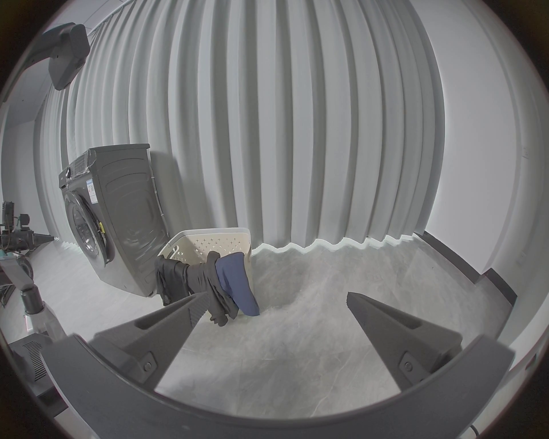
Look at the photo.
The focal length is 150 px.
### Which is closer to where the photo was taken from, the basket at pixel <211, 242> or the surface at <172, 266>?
The surface at <172, 266> is the nearer one.

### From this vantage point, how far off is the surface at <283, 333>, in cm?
Estimated at 54.9 cm.

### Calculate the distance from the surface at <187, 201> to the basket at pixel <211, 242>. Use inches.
They're about 16.4 in apart.

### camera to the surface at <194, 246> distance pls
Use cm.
Close to 72.7 cm.

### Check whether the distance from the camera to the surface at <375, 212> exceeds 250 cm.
no

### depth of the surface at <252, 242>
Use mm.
I'd estimate 1077 mm.

